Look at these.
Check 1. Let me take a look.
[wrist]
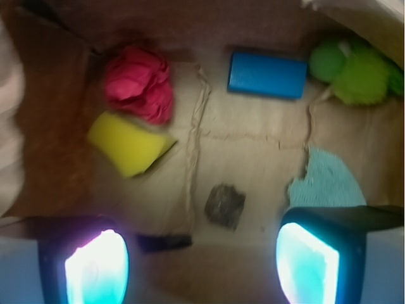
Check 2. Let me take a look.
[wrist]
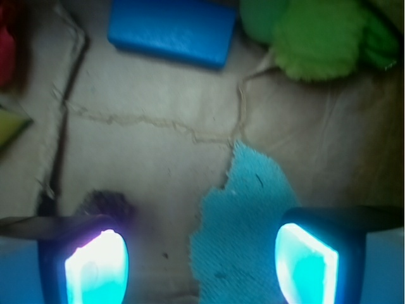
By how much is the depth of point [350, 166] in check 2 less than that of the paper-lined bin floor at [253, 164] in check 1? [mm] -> 72
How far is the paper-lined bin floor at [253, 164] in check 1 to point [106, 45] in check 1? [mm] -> 165
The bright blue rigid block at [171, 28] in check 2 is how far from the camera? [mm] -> 102
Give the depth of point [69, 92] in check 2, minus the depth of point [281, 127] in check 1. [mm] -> -73
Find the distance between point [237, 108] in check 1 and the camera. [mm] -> 189
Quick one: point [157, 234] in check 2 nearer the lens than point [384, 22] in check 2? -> No
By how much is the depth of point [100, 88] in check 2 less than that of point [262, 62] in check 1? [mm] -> 48
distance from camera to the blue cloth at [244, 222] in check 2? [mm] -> 111
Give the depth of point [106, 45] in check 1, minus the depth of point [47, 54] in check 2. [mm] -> 60
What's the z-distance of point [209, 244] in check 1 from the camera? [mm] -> 189
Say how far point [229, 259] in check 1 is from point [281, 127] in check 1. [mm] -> 130
